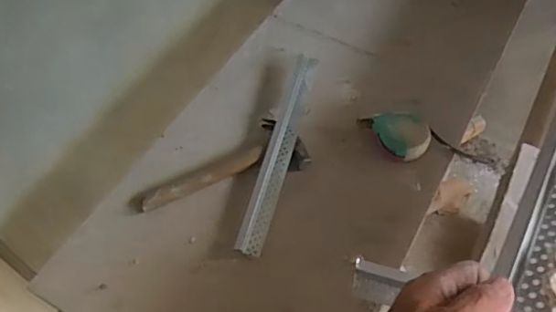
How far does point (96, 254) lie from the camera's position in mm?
702

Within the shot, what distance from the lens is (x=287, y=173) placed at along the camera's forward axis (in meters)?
0.788

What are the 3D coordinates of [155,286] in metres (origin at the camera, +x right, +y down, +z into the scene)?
(-0.163, 0.176, 0.701)

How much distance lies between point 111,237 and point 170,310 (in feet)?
0.427

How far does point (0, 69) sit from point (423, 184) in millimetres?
625

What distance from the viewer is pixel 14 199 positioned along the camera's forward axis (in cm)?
83.5

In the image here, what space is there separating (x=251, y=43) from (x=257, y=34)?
2.8cm

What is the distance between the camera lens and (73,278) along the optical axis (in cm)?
68.3

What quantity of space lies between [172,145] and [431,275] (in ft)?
1.926

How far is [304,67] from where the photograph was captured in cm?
89.0

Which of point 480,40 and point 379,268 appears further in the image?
point 480,40

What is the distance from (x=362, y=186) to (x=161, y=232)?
0.988 feet

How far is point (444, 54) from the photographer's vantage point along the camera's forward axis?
3.116 ft

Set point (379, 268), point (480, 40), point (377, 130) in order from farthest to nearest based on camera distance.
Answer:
point (480, 40) > point (377, 130) > point (379, 268)

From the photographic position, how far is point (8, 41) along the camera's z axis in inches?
28.10

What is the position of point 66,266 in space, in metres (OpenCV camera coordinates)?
(-0.278, 0.146, 0.687)

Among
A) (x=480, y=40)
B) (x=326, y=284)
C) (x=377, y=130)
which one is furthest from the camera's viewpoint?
(x=480, y=40)

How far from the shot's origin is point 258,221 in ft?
2.465

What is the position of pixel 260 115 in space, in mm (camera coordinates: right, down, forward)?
(-29, -67, 864)

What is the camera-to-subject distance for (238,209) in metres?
0.760

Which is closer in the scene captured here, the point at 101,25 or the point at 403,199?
the point at 403,199

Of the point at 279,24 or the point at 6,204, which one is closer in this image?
the point at 6,204

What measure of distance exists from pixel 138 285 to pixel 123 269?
3.0 cm
